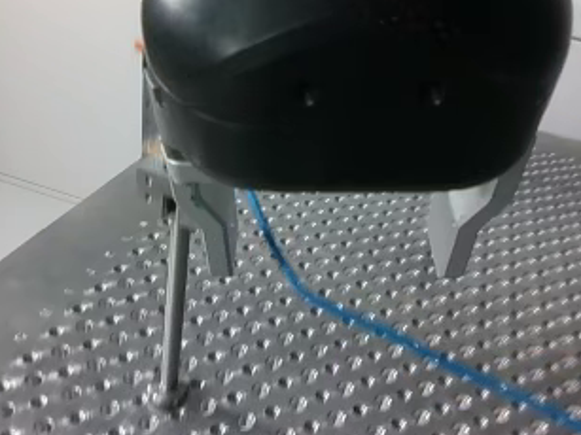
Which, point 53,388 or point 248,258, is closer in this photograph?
point 53,388

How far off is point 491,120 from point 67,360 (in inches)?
10.23

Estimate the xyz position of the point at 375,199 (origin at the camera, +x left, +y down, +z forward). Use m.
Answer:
(-0.070, -0.015, 0.474)

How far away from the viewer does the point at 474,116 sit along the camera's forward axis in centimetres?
8.5

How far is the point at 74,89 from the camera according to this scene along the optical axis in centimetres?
139.5

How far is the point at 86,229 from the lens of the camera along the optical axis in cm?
37.9

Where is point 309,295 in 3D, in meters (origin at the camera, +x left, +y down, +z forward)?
(-0.012, 0.049, 0.356)

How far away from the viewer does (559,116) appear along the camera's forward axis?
1.016m

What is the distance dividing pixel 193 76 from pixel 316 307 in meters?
0.280

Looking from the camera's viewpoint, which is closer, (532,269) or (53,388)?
(53,388)

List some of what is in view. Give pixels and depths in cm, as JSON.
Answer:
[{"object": "post", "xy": [173, 318], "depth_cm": 25.0}]

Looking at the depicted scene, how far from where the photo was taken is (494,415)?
30.2 centimetres

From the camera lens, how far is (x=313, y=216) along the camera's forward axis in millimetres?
437

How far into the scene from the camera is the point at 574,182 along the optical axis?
564 millimetres

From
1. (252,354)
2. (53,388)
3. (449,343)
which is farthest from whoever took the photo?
(449,343)

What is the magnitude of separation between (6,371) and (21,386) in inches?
0.49

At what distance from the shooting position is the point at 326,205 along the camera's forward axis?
1.489ft

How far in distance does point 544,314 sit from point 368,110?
1.131 feet
